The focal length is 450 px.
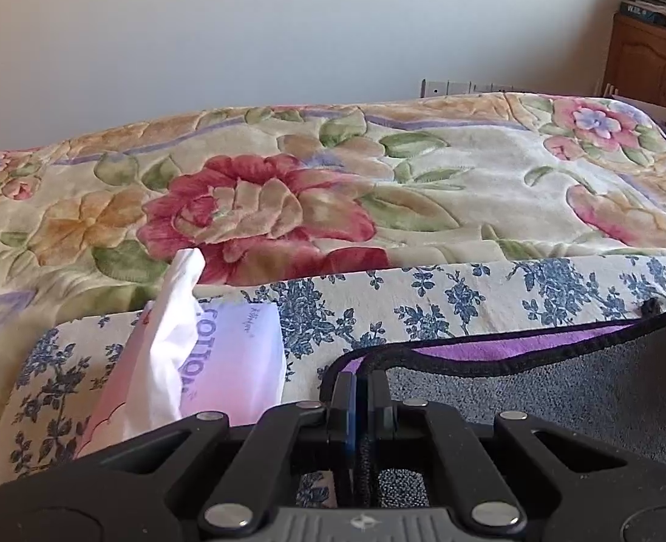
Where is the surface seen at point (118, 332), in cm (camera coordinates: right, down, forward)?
(-16.8, 4.7, 32.3)

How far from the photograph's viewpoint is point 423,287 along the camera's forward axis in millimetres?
355

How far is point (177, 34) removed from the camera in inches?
47.48

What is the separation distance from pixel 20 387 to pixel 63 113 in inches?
54.09

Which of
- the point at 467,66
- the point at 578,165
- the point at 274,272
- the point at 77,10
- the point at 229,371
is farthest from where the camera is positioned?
the point at 467,66

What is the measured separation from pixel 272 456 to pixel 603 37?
1.842 m

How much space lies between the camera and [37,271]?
1.353 feet

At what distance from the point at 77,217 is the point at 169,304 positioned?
1.257ft

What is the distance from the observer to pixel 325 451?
0.312 ft

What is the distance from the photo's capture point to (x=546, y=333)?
1.008ft

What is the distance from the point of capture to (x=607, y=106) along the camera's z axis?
734 millimetres

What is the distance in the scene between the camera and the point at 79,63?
3.905 ft

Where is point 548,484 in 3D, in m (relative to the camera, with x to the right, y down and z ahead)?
(0.036, 0.036, 0.064)

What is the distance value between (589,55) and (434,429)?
179.0cm

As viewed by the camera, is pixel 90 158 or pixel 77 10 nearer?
pixel 90 158

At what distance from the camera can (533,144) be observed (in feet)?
2.040

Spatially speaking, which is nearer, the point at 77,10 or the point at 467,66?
the point at 77,10

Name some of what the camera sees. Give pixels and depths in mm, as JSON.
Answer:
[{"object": "tissue pack", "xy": [214, 367], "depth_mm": 223}, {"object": "floral blanket", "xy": [300, 197], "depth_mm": 513}, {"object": "towel", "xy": [634, 392], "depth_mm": 194}, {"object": "blue-flowered white cloth", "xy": [482, 300], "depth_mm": 342}]
